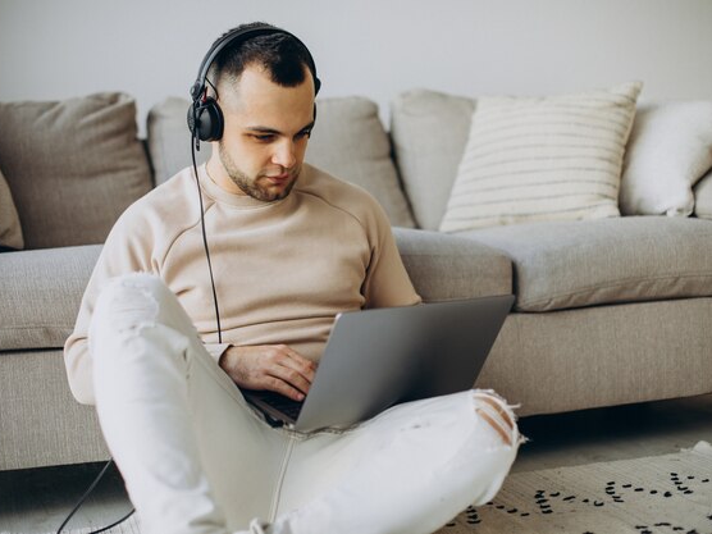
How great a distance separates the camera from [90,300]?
4.43ft

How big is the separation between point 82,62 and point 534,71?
60.1 inches

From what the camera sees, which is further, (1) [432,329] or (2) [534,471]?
(2) [534,471]

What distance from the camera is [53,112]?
2307 mm

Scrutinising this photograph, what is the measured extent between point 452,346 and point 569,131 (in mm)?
1386

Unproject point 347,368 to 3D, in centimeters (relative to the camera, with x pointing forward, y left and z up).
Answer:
(111, 1, -13)

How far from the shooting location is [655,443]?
2.00 metres

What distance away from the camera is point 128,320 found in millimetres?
1033

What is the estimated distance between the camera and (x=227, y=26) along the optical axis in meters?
2.72

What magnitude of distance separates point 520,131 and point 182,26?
3.50 ft

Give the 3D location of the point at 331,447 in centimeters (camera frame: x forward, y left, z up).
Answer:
(124, 4, -25)

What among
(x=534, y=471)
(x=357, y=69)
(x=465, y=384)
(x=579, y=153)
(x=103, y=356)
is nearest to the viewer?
(x=103, y=356)

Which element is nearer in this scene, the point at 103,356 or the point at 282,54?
the point at 103,356

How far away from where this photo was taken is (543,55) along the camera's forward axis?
3.12 metres

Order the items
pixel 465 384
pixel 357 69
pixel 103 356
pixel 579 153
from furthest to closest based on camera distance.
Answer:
1. pixel 357 69
2. pixel 579 153
3. pixel 465 384
4. pixel 103 356

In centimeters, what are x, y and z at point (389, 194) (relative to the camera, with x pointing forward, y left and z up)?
(256, -10, 21)

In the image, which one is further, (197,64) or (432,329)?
(197,64)

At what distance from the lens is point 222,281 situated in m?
1.43

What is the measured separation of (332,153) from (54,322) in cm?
108

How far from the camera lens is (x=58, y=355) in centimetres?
168

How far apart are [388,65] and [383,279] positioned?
1.55 metres

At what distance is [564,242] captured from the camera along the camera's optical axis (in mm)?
1985

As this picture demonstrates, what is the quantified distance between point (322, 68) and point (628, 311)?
135cm
